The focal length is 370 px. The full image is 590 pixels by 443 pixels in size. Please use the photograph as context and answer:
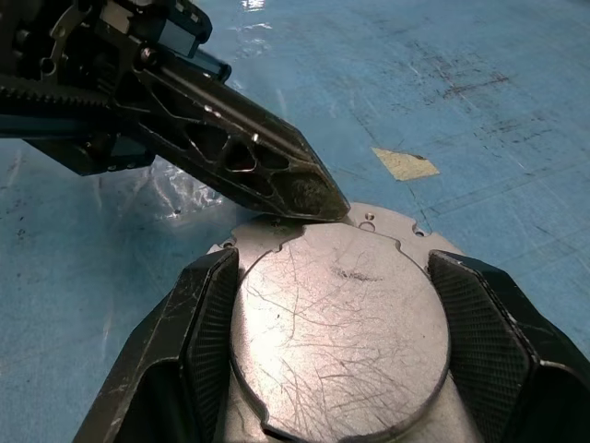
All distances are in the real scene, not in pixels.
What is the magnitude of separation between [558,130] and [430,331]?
183mm

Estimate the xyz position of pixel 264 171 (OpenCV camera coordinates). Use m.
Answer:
(-0.007, -0.015, 0.102)

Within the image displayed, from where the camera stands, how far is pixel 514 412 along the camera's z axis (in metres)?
0.064

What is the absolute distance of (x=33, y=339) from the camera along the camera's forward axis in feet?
0.420

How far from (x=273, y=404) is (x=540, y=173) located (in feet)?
0.594

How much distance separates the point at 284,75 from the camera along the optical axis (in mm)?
230

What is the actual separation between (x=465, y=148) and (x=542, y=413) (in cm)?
15.8

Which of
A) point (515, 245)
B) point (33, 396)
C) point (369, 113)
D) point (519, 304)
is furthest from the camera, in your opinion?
point (369, 113)

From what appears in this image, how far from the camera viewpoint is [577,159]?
0.188 metres

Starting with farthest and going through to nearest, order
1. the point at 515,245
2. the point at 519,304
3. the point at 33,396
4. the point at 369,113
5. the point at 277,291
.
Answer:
the point at 369,113 → the point at 515,245 → the point at 33,396 → the point at 277,291 → the point at 519,304

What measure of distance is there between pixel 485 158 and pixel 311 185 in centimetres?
12.9

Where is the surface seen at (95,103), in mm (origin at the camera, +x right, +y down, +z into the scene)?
(-53, -33, 98)

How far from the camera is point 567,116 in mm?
208

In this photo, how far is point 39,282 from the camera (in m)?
0.140

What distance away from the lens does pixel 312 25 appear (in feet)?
0.887

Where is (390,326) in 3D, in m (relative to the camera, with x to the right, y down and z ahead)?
(0.023, 0.024, 0.085)

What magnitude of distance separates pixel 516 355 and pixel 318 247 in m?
0.053

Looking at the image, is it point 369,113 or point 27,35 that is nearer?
point 27,35

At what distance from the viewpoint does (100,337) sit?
0.131 meters

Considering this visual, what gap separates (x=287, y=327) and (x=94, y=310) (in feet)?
0.293

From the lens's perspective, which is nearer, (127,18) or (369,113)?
(127,18)

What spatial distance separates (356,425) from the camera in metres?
0.070

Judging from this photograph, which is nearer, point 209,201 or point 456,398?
point 456,398
